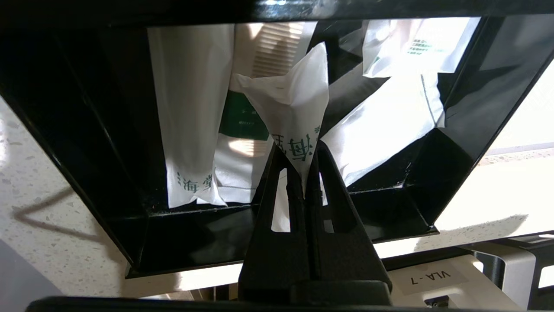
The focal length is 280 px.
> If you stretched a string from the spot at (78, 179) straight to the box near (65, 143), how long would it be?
Straight line: 2 cm.
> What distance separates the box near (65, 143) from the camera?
Somewhere near 12 cm.
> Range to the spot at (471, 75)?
Its depth is about 15 cm.
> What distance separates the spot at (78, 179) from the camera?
Looks like 13 cm.
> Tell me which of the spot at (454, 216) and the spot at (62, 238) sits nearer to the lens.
The spot at (62, 238) is closest.
